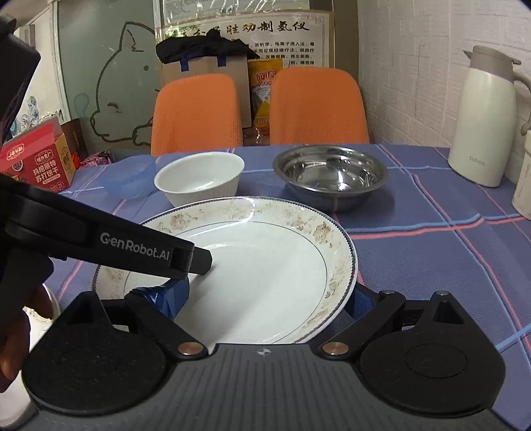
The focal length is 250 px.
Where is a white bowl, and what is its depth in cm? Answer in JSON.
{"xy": [203, 175], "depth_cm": 34.4}
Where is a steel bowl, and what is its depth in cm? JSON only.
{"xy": [327, 177], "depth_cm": 32.6}
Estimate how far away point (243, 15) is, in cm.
96.5
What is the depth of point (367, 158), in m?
0.310
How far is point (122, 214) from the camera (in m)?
0.312
